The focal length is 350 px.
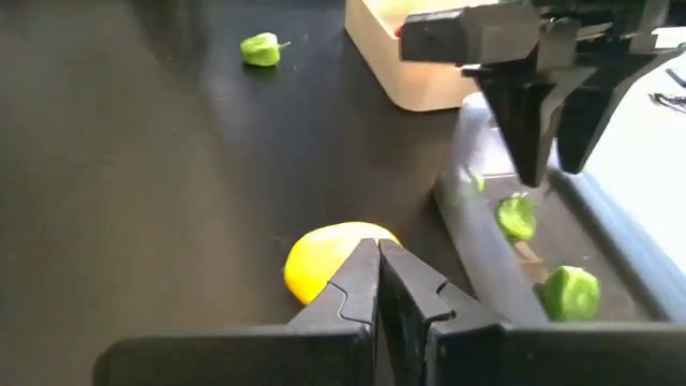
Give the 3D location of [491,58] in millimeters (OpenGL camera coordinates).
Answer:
(56, 53, -136)

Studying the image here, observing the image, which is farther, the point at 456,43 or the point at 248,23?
the point at 248,23

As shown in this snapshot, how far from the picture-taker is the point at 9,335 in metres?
0.180

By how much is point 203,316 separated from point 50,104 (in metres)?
0.226

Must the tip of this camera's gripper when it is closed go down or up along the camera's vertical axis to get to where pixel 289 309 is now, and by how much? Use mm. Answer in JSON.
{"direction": "down", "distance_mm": 51}

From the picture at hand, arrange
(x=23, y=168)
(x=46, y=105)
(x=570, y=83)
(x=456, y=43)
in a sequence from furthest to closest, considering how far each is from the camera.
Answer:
(x=46, y=105) > (x=23, y=168) > (x=570, y=83) > (x=456, y=43)

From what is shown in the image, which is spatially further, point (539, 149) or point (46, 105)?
point (46, 105)

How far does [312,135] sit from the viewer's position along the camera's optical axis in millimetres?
303

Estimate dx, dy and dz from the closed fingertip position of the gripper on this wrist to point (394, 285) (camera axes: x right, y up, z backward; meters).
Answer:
(0.000, -0.002, 0.030)

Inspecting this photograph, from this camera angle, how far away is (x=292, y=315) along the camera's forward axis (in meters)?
0.209

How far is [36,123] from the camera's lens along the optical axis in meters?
0.264

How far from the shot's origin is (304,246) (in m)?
0.198

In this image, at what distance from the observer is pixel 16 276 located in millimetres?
197

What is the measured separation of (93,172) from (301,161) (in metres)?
0.149

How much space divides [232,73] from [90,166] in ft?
0.496

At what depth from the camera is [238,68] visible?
1.129 feet

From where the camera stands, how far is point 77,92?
29.1cm

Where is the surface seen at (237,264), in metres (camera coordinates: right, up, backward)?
(-0.071, -0.045, -0.223)

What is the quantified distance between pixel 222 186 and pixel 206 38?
204 mm

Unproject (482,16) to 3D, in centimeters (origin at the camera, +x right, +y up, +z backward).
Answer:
(5.2, 6.9, -13.4)

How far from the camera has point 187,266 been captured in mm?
216

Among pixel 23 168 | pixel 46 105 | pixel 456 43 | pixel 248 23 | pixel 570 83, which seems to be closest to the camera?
pixel 456 43

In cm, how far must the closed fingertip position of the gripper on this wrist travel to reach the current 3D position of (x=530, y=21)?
11.5

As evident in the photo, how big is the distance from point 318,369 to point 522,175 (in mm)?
200

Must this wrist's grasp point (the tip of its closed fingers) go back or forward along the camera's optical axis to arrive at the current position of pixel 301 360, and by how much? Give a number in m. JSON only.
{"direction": "back", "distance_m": 0.075}

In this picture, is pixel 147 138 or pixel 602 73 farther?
pixel 147 138

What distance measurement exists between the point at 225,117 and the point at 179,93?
51 millimetres
